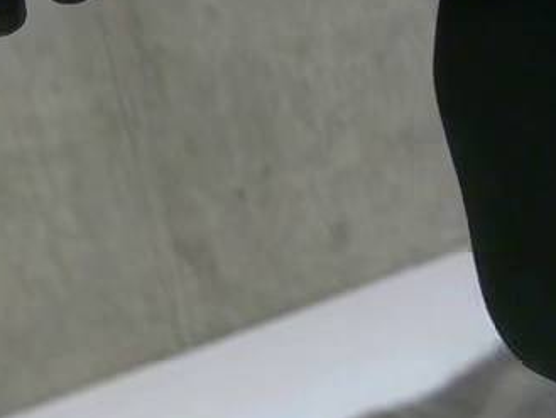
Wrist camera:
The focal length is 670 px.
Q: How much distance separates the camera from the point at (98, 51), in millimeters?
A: 653
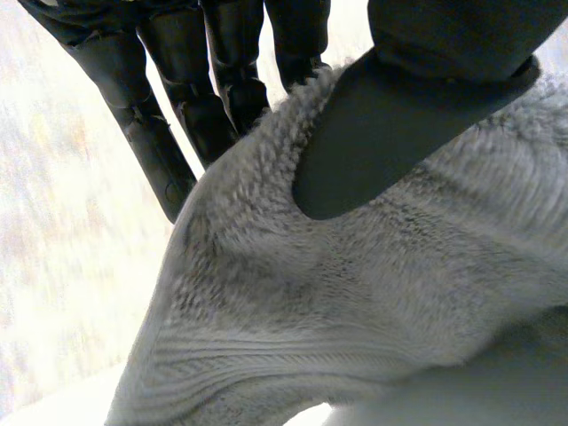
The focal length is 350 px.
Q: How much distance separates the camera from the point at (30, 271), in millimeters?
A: 574
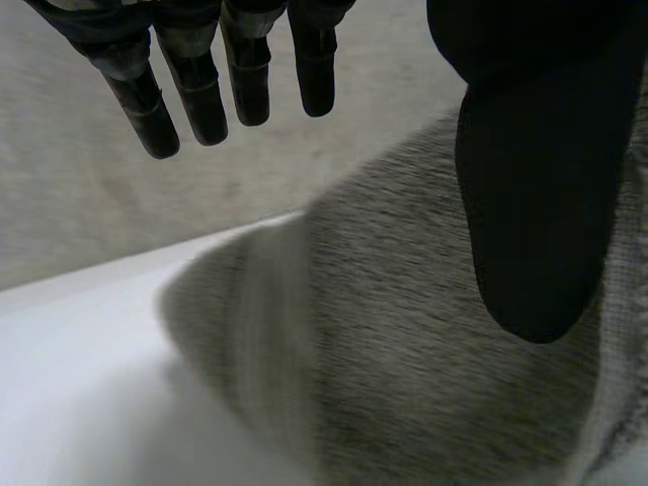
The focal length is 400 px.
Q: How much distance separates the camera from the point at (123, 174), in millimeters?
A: 602
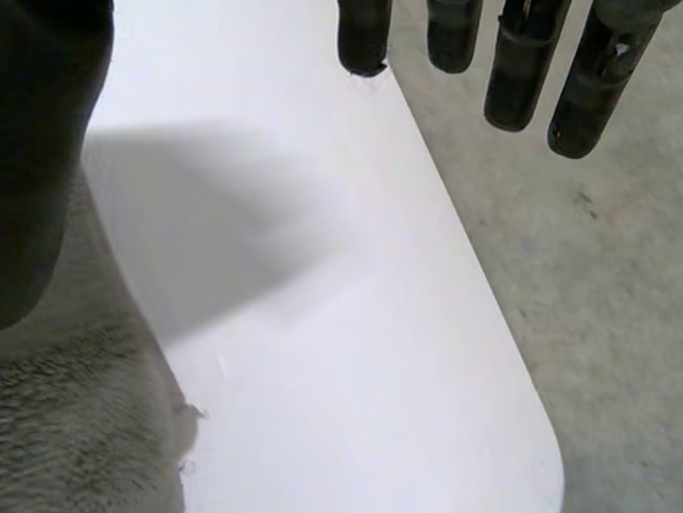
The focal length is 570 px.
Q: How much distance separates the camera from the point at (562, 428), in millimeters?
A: 552
